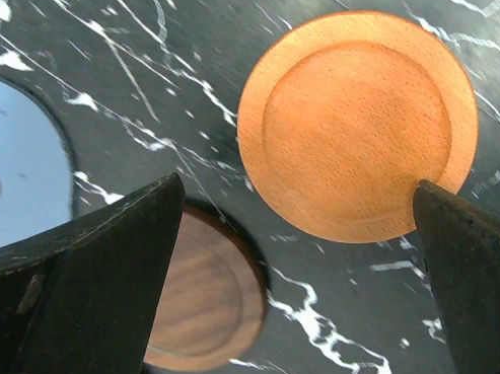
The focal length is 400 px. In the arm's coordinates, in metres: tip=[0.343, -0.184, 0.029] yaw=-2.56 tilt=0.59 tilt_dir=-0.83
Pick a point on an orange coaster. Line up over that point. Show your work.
Orange coaster: pixel (359, 110)
Spot straight below the gripper: (298, 182)
Offset right in the picture ≈ 0.023 m
Offset up in the picture ≈ 0.029 m
Picture right, in the arm's axes = (cos(yaw), sin(yaw)) = (cos(-2.56), sin(-2.56)) = (-0.836, -0.549)
Picture up, in the arm's axes = (-sin(yaw), cos(yaw)) = (0.549, -0.836)
Move = offset right · picture right + offset up · picture up = 0.023 · (-0.836, -0.549) + 0.029 · (0.549, -0.836) = (-0.003, -0.037) m
New position = tip + move = (0.343, -0.184) + (-0.003, -0.037) = (0.340, -0.221) m
Distance to move = √((-0.003)² + (-0.037)²) = 0.037 m
Lined up before the move (within 0.02 m)? 0.037 ≥ 0.02, so no
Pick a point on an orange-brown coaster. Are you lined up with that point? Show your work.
Orange-brown coaster: pixel (212, 303)
Spot straight below the gripper: (298, 182)
Offset right in the picture ≈ -0.040 m
Offset up in the picture ≈ -0.062 m
Picture right, in the arm's axes = (cos(yaw), sin(yaw)) = (cos(-2.56), sin(-2.56)) = (-0.836, -0.549)
Picture up, in the arm's axes = (-sin(yaw), cos(yaw)) = (0.549, -0.836)
Move = offset right · picture right + offset up · picture up = -0.040 · (-0.836, -0.549) + (-0.062) · (0.549, -0.836) = (-0.001, 0.074) m
New position = tip + move = (0.343, -0.184) + (-0.001, 0.074) = (0.342, -0.110) m
Distance to move = √((-0.001)² + 0.074²) = 0.074 m
Lined up (within 0.02 m)? 0.074 ≥ 0.02, so no
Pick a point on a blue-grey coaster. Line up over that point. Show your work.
Blue-grey coaster: pixel (27, 156)
Spot straight below the gripper: (298, 182)
Offset right in the picture ≈ -0.121 m
Offset up in the picture ≈ 0.003 m
Picture right, in the arm's axes = (cos(yaw), sin(yaw)) = (cos(-2.56), sin(-2.56)) = (-0.836, -0.549)
Picture up, in the arm's axes = (-sin(yaw), cos(yaw)) = (0.549, -0.836)
Move = offset right · picture right + offset up · picture up = -0.121 · (-0.836, -0.549) + 0.003 · (0.549, -0.836) = (0.103, 0.064) m
New position = tip + move = (0.343, -0.184) + (0.103, 0.064) = (0.446, -0.120) m
Distance to move = √(0.103² + 0.064²) = 0.121 m
Lined up before the move (within 0.02 m)? 0.121 ≥ 0.02, so no
